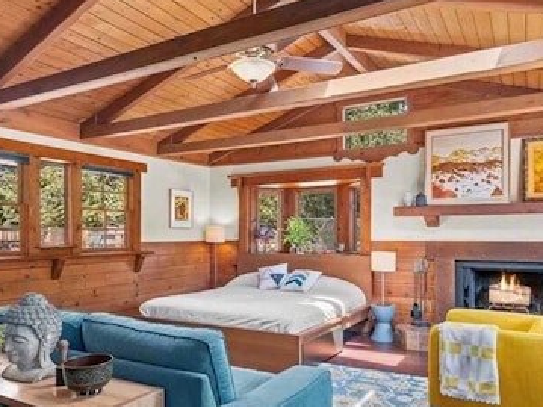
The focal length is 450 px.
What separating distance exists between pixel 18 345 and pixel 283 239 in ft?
16.1

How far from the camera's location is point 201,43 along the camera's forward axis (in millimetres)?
2866

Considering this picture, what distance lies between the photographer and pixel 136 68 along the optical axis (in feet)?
10.6

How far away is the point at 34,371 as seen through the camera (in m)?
2.16

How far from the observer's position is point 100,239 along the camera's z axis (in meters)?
5.60

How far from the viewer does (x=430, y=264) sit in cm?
554

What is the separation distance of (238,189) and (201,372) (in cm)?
507

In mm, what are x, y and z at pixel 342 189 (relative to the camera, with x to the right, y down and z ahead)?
(992, -174, 6388)

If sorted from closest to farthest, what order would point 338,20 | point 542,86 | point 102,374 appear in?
point 102,374 → point 338,20 → point 542,86

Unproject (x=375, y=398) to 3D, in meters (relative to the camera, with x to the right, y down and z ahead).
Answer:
(0.84, 1.58, 3.57)

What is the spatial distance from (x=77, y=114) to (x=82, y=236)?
140cm

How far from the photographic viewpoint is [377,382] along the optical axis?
3960mm

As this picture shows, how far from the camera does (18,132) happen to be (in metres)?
4.74

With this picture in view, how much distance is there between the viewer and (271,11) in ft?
8.54

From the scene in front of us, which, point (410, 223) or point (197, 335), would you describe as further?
point (410, 223)

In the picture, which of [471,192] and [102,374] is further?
[471,192]

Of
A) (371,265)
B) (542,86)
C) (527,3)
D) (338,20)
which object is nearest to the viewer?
(338,20)

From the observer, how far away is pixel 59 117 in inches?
201

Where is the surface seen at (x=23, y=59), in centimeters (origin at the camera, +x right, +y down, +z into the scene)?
(-207, -119, 388)

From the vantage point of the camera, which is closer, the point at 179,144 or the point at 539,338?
the point at 539,338

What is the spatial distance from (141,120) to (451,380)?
3.91 meters

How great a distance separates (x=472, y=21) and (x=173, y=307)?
374 centimetres

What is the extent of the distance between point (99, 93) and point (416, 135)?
3.70 m
